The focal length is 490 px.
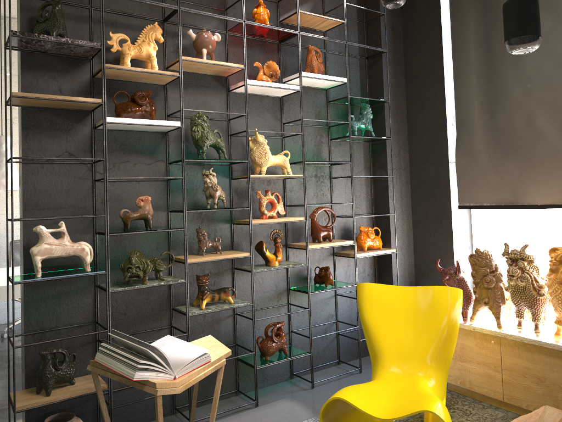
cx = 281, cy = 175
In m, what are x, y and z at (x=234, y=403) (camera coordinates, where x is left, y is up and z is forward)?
(0.34, -1.63, 3.48)

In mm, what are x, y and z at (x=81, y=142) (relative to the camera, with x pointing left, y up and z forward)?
(1268, 211, 3085)

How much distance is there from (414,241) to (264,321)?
1.65 m

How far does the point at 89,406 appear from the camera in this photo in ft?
9.90

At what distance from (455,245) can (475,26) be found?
1849 mm

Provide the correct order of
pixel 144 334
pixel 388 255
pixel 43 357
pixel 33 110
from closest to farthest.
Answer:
pixel 43 357
pixel 33 110
pixel 144 334
pixel 388 255

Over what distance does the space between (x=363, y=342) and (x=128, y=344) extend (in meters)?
2.45

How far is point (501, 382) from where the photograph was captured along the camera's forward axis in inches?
125

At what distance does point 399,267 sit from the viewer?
4.42 m

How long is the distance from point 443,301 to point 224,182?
174cm

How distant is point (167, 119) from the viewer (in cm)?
342

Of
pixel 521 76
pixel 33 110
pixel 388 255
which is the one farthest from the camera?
pixel 388 255

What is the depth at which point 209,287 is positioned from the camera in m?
3.53

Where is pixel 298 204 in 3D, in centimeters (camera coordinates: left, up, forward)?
(-15, -24, 404)

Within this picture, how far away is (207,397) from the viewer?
11.4 feet

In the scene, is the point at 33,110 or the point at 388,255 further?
the point at 388,255

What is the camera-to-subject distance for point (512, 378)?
312cm

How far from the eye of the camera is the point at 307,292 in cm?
375

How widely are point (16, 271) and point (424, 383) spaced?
246cm

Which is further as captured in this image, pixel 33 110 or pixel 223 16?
pixel 223 16

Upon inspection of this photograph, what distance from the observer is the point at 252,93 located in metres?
3.82

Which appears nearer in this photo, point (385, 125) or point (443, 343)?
point (443, 343)

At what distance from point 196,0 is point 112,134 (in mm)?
1206
